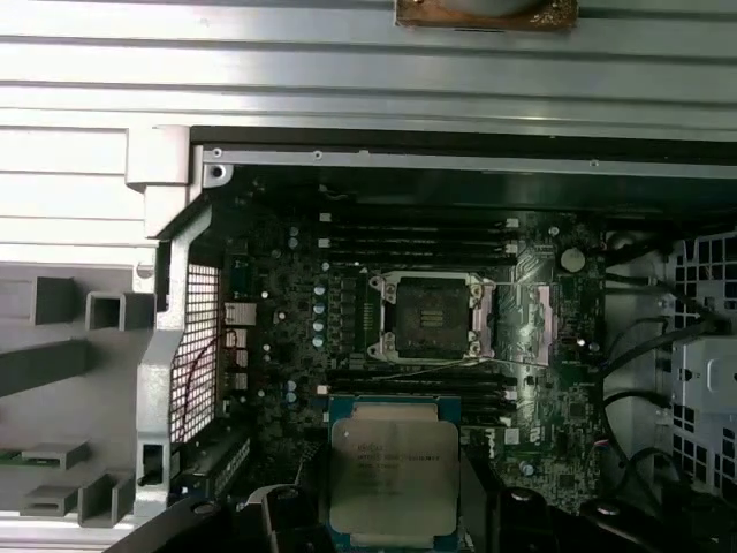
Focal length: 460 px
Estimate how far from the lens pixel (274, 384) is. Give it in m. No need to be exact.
Approximately 0.37 m

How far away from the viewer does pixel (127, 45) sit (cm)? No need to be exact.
Approximately 40 cm

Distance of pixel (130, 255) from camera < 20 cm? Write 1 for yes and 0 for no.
0

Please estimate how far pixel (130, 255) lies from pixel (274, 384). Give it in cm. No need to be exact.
Approximately 17 cm

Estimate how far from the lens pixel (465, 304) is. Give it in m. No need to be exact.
Approximately 0.37 m

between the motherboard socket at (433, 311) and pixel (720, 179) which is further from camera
The motherboard socket at (433, 311)

